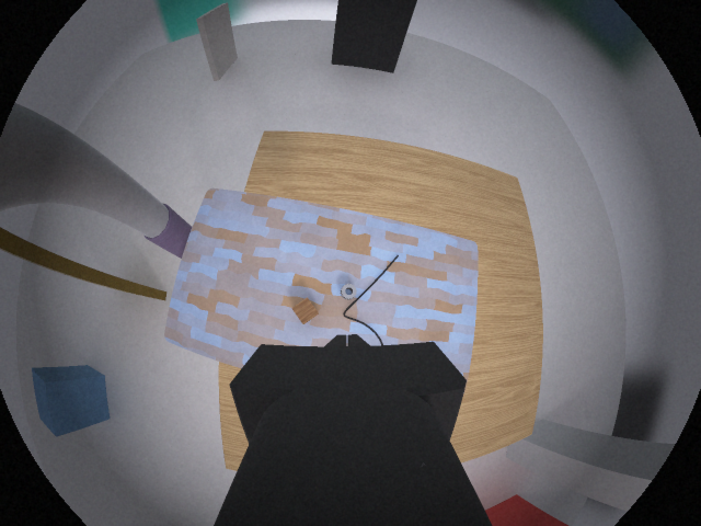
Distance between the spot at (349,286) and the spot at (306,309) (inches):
3
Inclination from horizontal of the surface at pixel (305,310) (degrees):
0
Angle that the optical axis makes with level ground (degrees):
74
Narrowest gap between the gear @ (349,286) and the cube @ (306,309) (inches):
2
